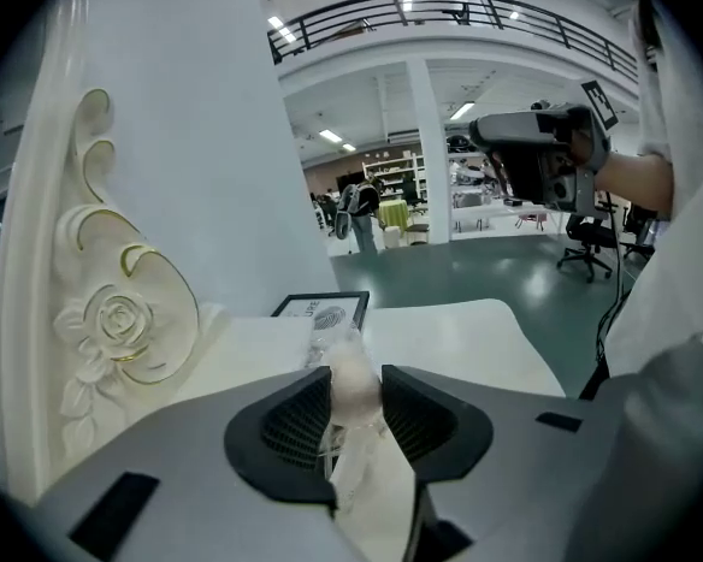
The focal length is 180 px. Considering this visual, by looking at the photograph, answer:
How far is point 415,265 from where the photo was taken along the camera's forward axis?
1893 mm

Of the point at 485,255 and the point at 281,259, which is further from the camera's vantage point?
the point at 485,255

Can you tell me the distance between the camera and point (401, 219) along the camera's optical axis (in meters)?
2.926

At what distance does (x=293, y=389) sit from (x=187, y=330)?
17.1 centimetres

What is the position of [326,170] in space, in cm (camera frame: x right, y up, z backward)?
(-58.0, 259.5, -381.8)

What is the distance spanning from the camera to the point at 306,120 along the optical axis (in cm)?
265.2

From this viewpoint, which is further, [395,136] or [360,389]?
[395,136]

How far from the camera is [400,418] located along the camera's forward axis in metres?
0.088

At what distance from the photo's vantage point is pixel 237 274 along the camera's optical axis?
0.304m

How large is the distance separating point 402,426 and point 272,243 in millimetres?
430

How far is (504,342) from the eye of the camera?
199 mm

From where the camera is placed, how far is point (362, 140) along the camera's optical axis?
11.283ft

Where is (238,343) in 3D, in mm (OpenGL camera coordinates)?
(-131, -74, -187)

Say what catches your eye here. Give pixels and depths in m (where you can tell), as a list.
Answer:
- worktop [450, 327]: 0.252 m
- carved rose [119, 320]

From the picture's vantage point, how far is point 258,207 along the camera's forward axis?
1.201 feet

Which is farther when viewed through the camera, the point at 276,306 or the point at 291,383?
the point at 276,306

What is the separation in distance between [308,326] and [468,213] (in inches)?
108.09

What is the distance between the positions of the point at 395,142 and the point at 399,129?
36.6cm
